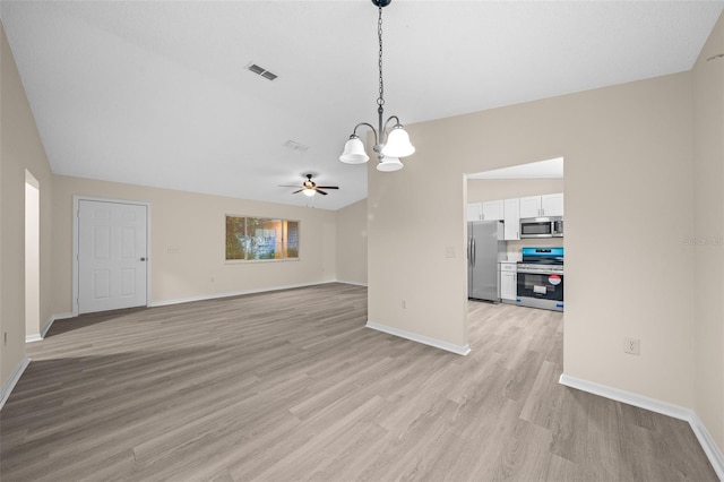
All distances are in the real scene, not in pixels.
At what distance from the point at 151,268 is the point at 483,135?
21.2 feet

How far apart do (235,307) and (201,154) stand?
9.67 ft

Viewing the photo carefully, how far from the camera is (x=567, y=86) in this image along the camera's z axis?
2.43 meters

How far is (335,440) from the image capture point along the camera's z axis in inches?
70.3

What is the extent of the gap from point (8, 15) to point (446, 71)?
3454mm

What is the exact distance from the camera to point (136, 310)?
521cm

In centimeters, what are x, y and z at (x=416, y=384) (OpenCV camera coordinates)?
(50, 130, 250)

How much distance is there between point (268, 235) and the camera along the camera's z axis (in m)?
7.89

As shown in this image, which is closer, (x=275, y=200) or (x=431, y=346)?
(x=431, y=346)

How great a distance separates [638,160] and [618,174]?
157mm

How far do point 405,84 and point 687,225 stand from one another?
8.31ft

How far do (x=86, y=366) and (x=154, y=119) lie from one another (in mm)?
2983

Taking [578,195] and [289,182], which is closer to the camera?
[578,195]

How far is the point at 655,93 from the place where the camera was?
2158 mm

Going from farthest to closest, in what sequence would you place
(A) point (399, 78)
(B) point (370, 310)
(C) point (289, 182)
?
1. (C) point (289, 182)
2. (B) point (370, 310)
3. (A) point (399, 78)

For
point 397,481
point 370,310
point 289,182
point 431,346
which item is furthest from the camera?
point 289,182

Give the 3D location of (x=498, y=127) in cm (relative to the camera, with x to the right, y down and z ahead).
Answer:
(145, -121, 292)

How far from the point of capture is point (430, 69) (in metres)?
2.45

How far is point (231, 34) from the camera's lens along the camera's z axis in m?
2.20

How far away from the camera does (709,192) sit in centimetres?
178

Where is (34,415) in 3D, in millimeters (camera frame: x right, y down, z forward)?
(-2432, 1298, 2039)

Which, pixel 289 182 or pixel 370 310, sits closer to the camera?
pixel 370 310

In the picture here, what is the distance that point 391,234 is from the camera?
3889 mm
